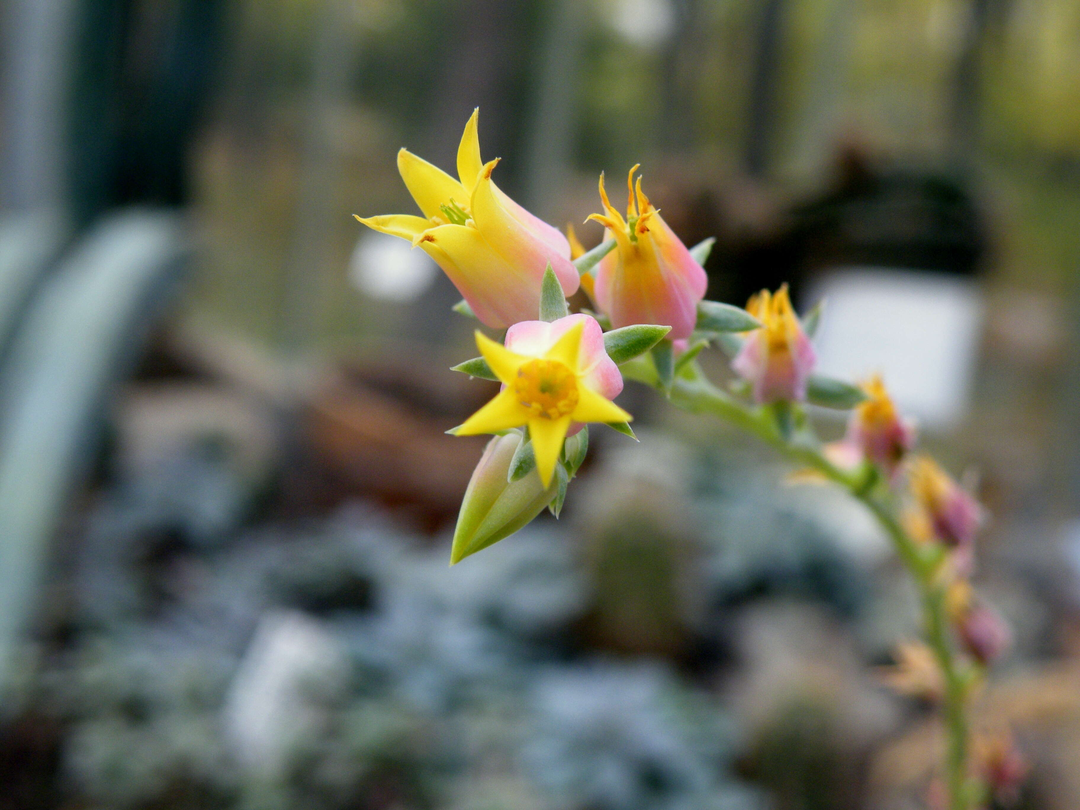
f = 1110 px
How wide is the red-tinged bud at pixel (646,268) where the fingers would close on it?
Answer: 0.7 centimetres.
What length does the red-tinged bud at pixel (646,268) have?
(A) 2.4 centimetres
(B) 1.2 centimetres
Answer: (B)
For this image, determine the depth of the pink and yellow bud at pixel (480,234).
(A) 7.4 centimetres
(B) 15.1 centimetres
Answer: (A)
What's the depth of the yellow star-shaped flower in this frame?
(A) 6.5 centimetres
(B) 10.2 centimetres
Answer: (A)
